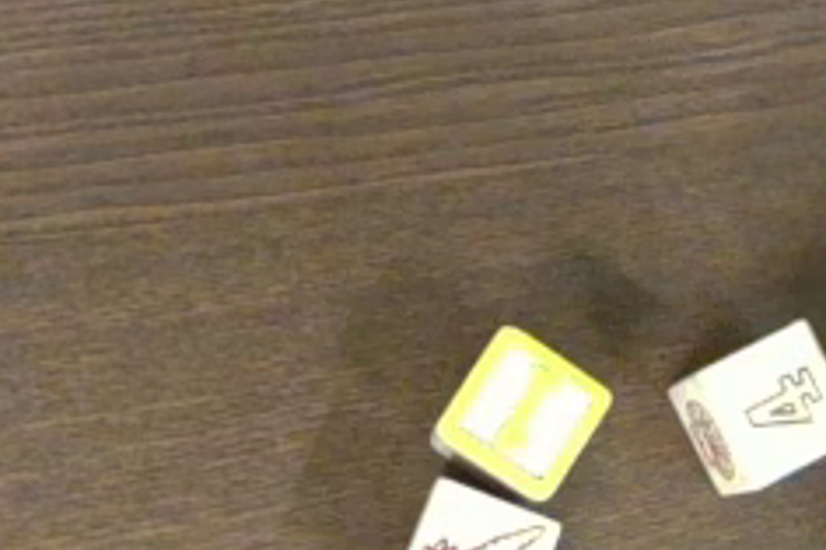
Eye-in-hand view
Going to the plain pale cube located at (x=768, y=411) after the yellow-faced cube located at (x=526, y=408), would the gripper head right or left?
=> Right
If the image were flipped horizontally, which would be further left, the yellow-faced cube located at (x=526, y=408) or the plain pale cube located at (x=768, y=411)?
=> The plain pale cube
